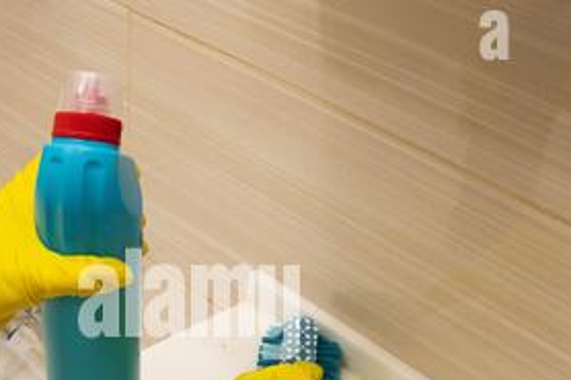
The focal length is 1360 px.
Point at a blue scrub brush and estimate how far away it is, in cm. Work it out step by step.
Location: (302, 348)
Endpoints: (263, 335), (341, 364)
Size in the image = sqrt((341 - 263)^2 + (364 - 335)^2) = 83 px
Real size: about 6.7 cm
Distance from the camera = focal length * real size / size in the image = 1360 * 6.7 / 83 = 109.8 cm
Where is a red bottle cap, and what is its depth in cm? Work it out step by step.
Location: (87, 126)
Endpoints: (54, 122), (120, 132)
Size in the image = sqrt((120 - 54)^2 + (132 - 122)^2) = 67 px
Real size: about 4.3 cm
Distance from the camera = focal length * real size / size in the image = 1360 * 4.3 / 67 = 87.3 cm
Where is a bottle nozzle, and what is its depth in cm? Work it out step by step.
Location: (91, 95)
Endpoints: (62, 89), (120, 99)
Size in the image = sqrt((120 - 62)^2 + (99 - 89)^2) = 59 px
Real size: about 3.8 cm
Distance from the camera = focal length * real size / size in the image = 1360 * 3.8 / 59 = 87.6 cm
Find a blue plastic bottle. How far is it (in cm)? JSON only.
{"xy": [77, 356], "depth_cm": 96.0}
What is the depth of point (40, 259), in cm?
91.2
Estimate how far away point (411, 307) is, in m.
1.040
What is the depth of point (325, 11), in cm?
99.2
